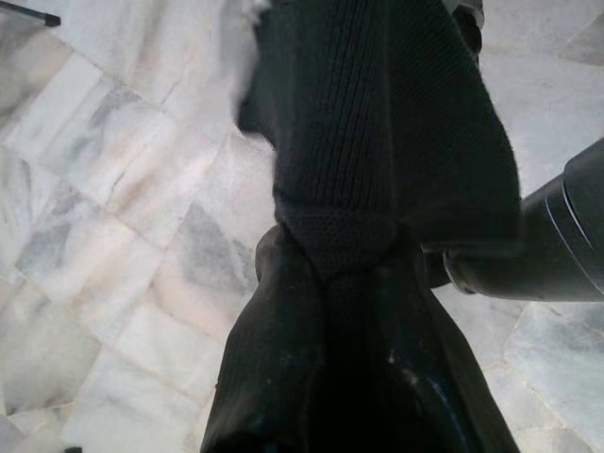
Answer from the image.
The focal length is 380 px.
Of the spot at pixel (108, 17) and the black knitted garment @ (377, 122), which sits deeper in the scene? That's the spot at pixel (108, 17).
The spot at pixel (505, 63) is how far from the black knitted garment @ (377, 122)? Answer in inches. Somewhere around 31.1 inches.
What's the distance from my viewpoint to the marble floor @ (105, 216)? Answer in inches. That's 34.6 inches.
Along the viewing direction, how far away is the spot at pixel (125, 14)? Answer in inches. Depth: 35.4 inches.
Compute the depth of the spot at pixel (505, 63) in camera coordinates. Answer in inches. Its depth is about 27.9 inches.
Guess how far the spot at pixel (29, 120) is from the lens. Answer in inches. I'd estimate 37.0 inches.
